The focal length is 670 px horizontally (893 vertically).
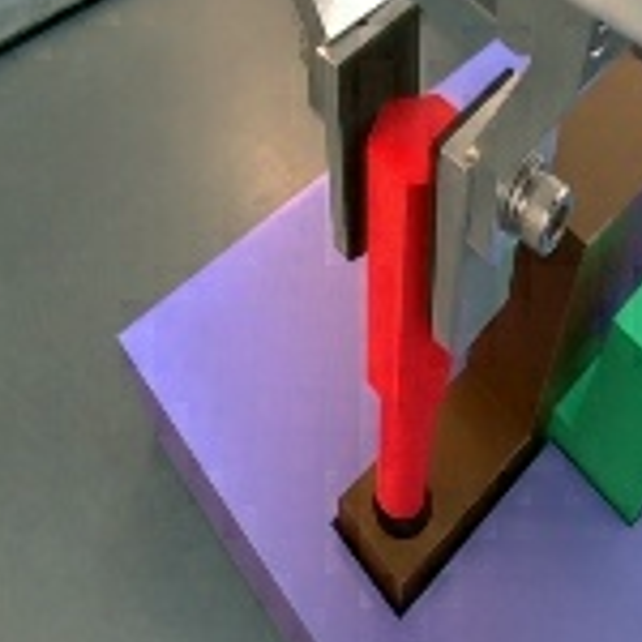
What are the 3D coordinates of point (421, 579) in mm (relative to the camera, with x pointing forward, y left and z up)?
(207, -32, -62)

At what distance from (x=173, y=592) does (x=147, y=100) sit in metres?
0.23

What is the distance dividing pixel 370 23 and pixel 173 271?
22.6 centimetres

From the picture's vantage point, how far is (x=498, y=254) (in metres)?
0.13

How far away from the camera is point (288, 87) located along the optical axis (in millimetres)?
410

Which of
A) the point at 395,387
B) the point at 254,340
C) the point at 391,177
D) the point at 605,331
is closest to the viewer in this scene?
the point at 391,177

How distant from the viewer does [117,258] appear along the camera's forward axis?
1.153 feet

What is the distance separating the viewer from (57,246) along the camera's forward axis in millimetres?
357

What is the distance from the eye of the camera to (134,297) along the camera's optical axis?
0.34m

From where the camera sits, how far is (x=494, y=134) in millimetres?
115

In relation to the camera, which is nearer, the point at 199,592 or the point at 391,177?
the point at 391,177

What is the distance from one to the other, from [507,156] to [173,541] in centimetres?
20.8

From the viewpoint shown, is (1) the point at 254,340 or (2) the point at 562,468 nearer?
(2) the point at 562,468

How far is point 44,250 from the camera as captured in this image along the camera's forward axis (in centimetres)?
35.6

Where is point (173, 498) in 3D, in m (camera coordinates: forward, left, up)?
(0.286, 0.062, -0.057)

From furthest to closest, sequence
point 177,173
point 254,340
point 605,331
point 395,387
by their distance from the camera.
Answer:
1. point 177,173
2. point 254,340
3. point 605,331
4. point 395,387

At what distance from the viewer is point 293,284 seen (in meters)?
0.27

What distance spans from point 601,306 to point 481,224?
0.320 feet

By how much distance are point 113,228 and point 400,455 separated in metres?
0.22

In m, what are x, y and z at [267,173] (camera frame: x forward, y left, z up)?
(0.377, 0.028, 0.060)

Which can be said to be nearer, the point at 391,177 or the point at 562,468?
the point at 391,177

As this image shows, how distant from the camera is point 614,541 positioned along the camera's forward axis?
211mm

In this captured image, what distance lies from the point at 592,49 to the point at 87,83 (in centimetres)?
37.3
